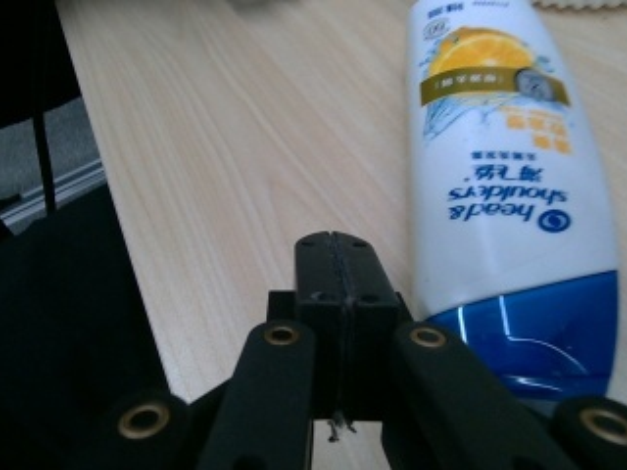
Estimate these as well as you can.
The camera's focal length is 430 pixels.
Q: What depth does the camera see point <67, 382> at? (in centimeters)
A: 23.5
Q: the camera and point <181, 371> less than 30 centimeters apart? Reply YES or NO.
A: YES
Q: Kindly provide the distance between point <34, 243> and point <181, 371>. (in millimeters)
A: 190
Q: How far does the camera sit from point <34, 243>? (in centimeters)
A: 27.3
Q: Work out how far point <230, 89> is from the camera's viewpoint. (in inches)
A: 9.0
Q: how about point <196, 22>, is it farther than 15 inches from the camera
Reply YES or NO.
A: NO
